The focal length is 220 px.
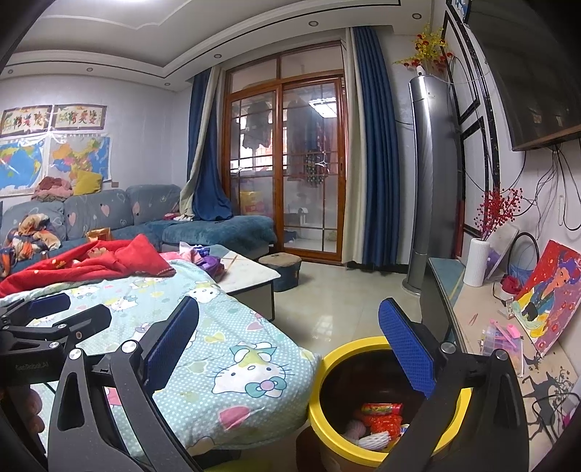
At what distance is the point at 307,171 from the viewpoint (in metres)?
2.487

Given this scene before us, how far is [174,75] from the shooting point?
2336 mm

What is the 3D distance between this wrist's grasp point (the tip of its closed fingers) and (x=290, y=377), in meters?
0.186

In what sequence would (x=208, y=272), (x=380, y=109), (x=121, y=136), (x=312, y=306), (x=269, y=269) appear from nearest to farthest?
1. (x=208, y=272)
2. (x=269, y=269)
3. (x=312, y=306)
4. (x=380, y=109)
5. (x=121, y=136)

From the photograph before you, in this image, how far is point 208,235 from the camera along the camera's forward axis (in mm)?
1804

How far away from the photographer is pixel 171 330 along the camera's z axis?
8.3cm

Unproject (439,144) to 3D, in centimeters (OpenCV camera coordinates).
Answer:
(113.8, -70.9, 129.4)

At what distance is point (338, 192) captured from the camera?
2311 mm

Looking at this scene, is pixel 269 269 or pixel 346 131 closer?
pixel 269 269

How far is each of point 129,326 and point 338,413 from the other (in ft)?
1.490

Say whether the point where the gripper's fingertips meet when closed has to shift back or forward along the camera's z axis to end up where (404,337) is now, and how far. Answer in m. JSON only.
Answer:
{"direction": "back", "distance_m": 0.044}

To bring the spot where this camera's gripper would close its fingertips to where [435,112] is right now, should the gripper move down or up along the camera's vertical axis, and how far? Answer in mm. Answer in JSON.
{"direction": "up", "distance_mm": 1008}

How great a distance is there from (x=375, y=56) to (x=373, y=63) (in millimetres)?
105

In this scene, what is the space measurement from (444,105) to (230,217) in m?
2.425

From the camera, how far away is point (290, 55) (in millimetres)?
2168

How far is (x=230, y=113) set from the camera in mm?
2715

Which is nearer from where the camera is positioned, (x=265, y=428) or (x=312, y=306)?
(x=265, y=428)

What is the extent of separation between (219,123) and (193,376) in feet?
10.131

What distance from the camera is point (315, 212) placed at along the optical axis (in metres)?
2.530

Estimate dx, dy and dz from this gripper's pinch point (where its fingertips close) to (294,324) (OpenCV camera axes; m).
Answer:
(0.035, 0.486, 1.164)

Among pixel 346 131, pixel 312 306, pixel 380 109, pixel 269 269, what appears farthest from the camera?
pixel 346 131

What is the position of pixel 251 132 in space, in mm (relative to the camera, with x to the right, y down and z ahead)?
(-490, -1396, 2675)

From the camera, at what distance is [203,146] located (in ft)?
8.256

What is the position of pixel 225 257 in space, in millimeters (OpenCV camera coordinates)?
(-355, 107, 1215)

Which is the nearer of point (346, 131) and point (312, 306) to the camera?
point (312, 306)

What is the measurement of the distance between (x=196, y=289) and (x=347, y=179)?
175.1cm

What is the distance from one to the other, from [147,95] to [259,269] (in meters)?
3.500
